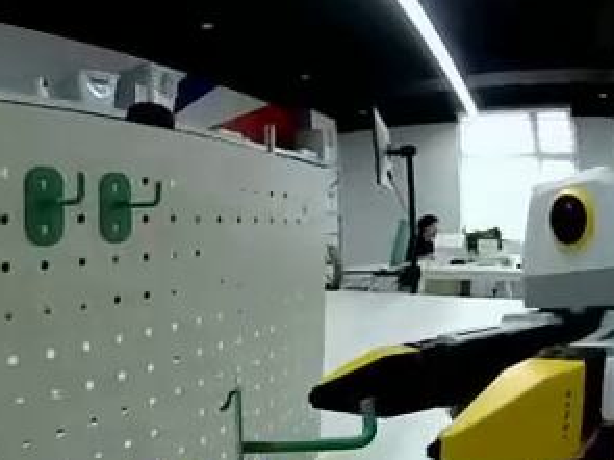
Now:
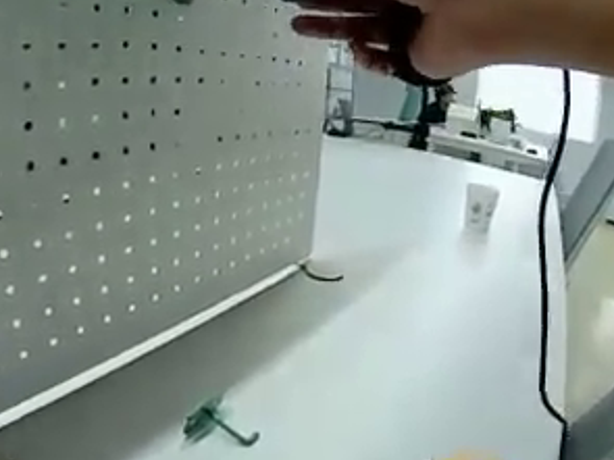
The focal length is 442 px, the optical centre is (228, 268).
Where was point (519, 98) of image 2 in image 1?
[499, 210]
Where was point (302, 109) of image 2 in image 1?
[303, 318]
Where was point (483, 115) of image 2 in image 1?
[470, 239]
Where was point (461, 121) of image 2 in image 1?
[449, 251]
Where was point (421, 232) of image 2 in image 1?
hidden
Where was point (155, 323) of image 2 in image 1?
out of view
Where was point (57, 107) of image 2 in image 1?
[48, 380]
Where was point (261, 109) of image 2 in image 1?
[262, 332]
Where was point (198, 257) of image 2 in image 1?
out of view
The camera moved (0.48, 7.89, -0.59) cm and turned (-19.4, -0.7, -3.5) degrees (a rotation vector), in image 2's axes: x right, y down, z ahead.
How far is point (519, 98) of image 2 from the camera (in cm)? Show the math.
Match in image 1: (499, 210)
Lens distortion: too large to triangulate
Estimated depth ≈ 425.6 cm
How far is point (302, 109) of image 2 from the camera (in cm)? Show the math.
Match in image 1: (303, 318)
Lens distortion: too large to triangulate
Estimated depth ≈ 47.1 cm
